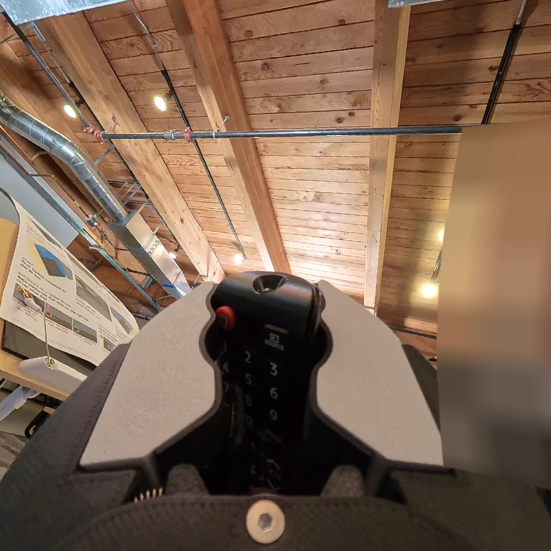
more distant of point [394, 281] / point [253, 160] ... Point [394, 281].
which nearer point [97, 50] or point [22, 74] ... Point [97, 50].
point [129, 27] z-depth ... 2.69 meters.
